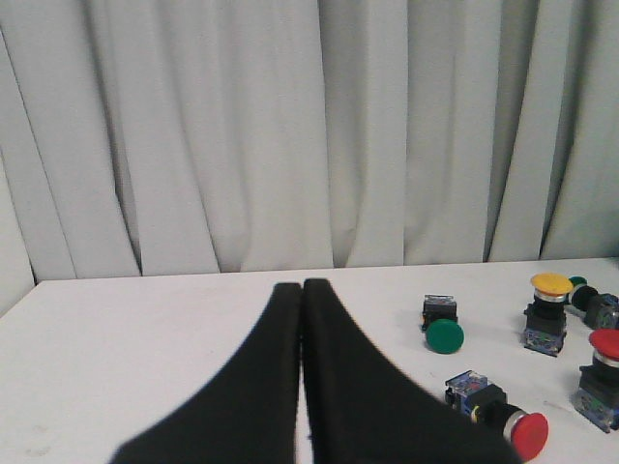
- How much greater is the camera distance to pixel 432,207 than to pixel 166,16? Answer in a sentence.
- Pixel 432,207 sits 4 in further back.
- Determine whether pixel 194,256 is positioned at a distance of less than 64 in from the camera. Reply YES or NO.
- YES.
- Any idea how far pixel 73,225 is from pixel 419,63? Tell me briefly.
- approx 20 in
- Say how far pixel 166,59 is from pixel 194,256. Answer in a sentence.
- They're about 11 in apart.
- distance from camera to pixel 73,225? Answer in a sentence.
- I'd estimate 26 in.
